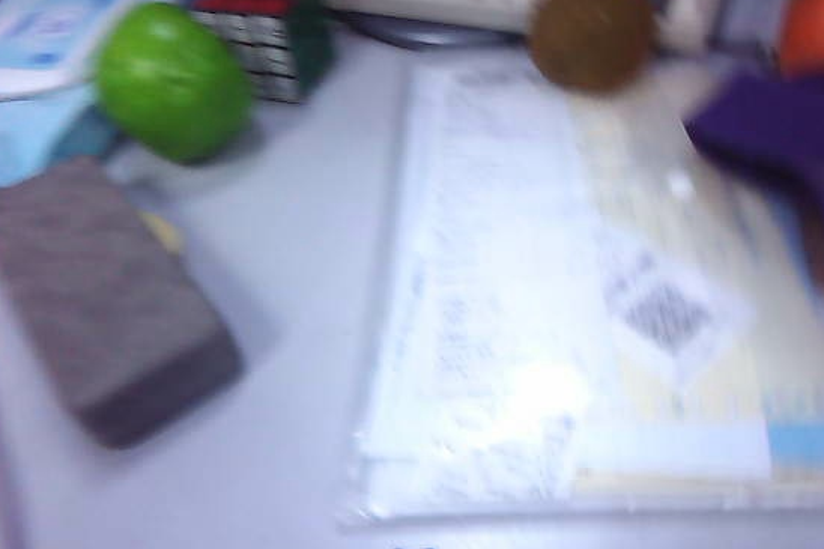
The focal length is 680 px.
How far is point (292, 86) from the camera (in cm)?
42.2
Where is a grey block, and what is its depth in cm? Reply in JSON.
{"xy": [134, 345], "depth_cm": 26.8}
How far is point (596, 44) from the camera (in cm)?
37.2
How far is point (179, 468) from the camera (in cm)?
26.9
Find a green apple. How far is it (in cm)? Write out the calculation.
Location: (172, 84)
Edges: (132, 134), (213, 35)
Size in the image = sqrt((213 - 132)^2 + (134 - 35)^2) = 128 px
Physical size: about 6.7 cm
Distance from the camera = focal length * physical size / size in the image = 680 * 6.7 / 128 = 35.6 cm
